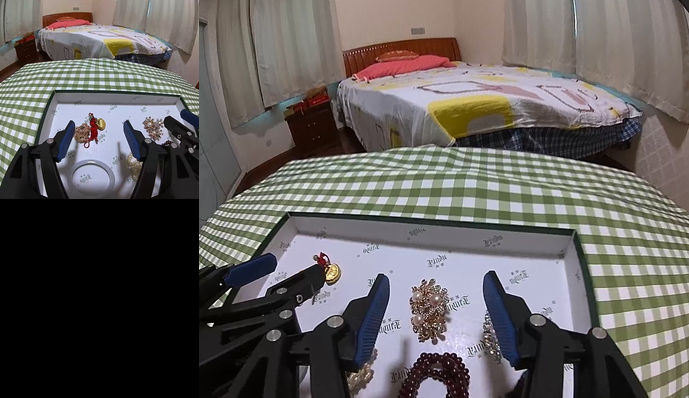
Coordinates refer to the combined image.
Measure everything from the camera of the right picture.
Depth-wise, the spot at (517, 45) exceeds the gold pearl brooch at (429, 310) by 53.3 inches.
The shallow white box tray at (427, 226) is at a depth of 7.9 inches.
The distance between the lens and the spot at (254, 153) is 67.4 inches.
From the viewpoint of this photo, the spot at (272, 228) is 8.1 inches away.
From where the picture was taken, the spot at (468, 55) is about 87.4 inches away.
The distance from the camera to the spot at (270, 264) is 5.8 inches.
